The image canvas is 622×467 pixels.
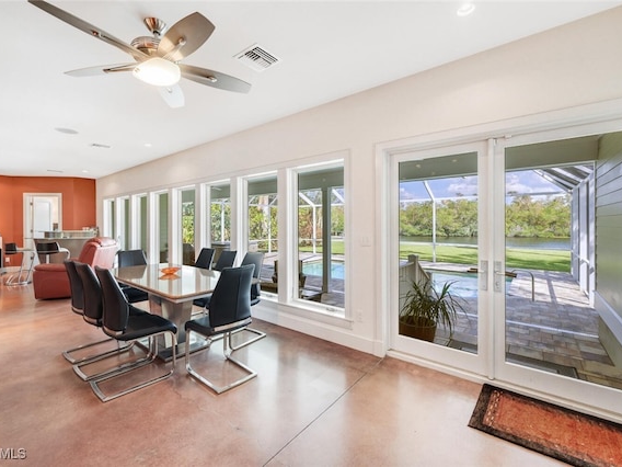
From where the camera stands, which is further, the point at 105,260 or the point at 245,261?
the point at 105,260

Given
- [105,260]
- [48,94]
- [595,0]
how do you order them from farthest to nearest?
[105,260]
[48,94]
[595,0]

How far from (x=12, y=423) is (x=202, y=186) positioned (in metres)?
3.92

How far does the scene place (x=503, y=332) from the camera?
2.56m

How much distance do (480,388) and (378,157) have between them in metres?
2.28

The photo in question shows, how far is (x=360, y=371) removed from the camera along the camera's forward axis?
2.77 m

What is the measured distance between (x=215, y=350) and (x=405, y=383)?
1983mm

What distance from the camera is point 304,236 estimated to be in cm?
419

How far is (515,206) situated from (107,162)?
7.66m

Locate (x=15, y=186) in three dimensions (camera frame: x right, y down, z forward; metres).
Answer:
(-8.44, -1.33, 8.03)

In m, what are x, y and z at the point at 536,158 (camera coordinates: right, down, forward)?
(1.85, -0.62, 2.47)

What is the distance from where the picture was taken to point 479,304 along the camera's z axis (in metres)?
2.68

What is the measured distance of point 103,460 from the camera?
1669mm

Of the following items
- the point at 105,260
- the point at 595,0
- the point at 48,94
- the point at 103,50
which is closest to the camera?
the point at 595,0

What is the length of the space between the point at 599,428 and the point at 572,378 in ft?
1.06

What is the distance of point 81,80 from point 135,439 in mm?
3222

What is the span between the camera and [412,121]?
113 inches

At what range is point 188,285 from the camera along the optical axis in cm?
286

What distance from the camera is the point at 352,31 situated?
2.22 m

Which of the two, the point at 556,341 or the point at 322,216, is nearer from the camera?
the point at 556,341

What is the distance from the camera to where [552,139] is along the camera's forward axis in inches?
93.3

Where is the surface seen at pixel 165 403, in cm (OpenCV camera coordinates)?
(-113, 133, 223)

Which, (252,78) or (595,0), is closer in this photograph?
(595,0)
